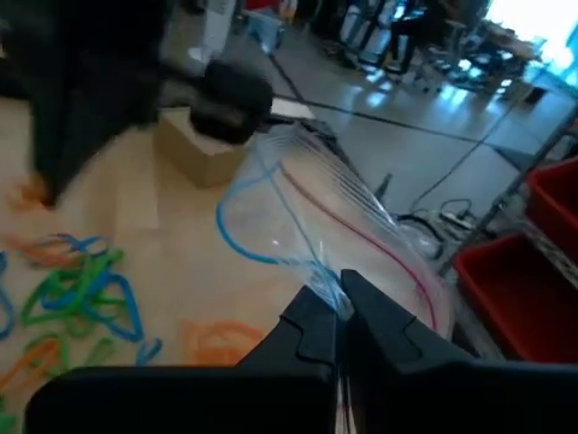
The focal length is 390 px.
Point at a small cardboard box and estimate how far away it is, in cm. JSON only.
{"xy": [207, 160], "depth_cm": 46.9}
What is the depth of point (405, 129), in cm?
333.4
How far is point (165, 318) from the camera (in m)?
0.34
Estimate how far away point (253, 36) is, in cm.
373.5
